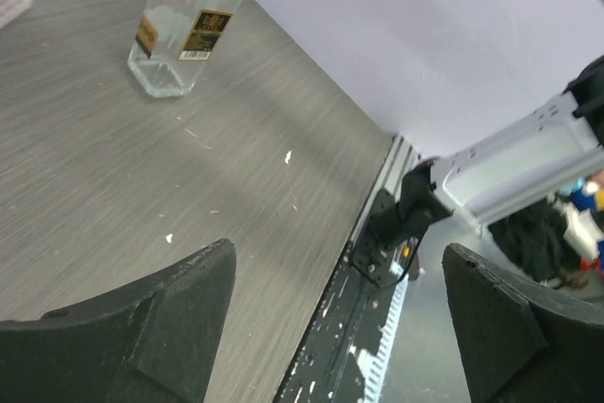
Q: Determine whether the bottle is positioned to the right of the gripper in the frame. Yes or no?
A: no
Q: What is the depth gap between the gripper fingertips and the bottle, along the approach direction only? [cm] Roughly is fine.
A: 29
